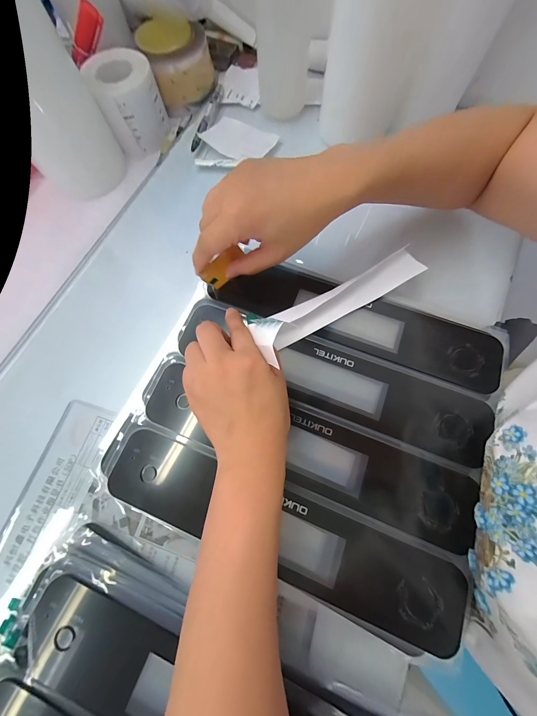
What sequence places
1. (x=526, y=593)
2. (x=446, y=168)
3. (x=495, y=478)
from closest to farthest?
(x=526, y=593), (x=495, y=478), (x=446, y=168)

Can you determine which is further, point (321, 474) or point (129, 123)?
point (129, 123)

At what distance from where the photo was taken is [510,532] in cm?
17.0

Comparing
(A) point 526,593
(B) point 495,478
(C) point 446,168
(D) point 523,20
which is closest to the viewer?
(A) point 526,593

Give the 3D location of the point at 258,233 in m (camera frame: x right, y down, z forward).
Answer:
(-0.008, -0.101, 0.202)

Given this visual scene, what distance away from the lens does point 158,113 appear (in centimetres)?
36.0

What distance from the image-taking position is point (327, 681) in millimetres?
189

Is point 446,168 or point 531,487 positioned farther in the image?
point 446,168

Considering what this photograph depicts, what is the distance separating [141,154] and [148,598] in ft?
1.79

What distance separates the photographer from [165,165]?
371 millimetres

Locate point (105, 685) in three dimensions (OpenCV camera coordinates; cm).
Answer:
(-12.1, 24.4, 18.6)

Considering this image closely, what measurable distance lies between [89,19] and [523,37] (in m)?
0.57

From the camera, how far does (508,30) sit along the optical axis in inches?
12.53

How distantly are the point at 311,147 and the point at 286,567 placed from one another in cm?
57.4

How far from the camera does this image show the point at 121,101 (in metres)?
0.33

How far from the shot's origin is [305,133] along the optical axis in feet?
1.31

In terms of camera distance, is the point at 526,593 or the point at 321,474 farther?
the point at 321,474

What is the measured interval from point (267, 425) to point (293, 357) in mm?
87

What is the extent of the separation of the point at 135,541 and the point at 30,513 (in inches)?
4.43

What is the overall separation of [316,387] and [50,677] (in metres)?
0.30

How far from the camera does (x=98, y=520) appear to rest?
0.24 metres

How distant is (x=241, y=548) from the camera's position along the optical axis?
0.17 meters

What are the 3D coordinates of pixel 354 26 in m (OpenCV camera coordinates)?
(0.117, -0.454, 0.343)
